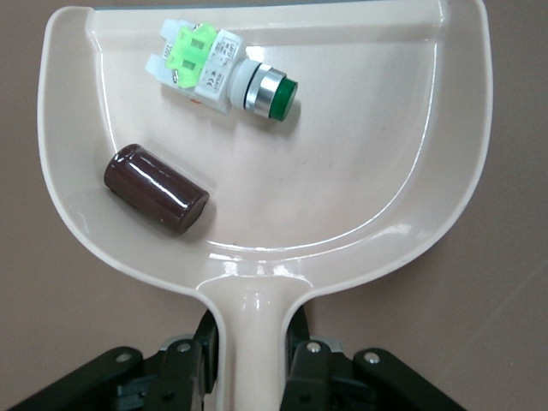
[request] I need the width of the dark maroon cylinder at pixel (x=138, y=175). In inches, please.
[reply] About 1.2 inches across.
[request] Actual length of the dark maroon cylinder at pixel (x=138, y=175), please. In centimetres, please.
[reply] Around 5.7 centimetres, longest side.
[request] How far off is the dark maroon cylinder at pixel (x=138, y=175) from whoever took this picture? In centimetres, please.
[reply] Roughly 18.5 centimetres.
